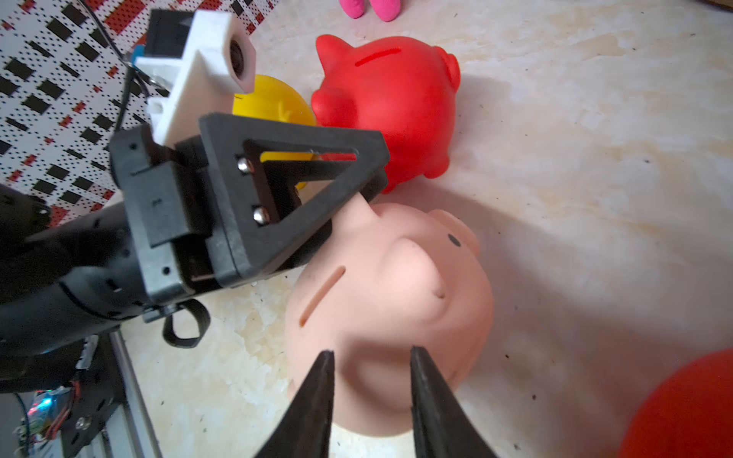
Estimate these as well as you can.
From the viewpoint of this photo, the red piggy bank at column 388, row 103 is 17.4 centimetres away.
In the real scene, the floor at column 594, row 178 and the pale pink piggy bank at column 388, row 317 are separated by 19.5 centimetres, point to point.
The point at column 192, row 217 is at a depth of 9.7 centimetres.
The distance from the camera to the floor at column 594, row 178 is 19.2 centimetres.
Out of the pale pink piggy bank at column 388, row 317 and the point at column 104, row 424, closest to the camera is the pale pink piggy bank at column 388, row 317.
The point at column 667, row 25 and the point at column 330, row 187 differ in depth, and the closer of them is the point at column 330, row 187.
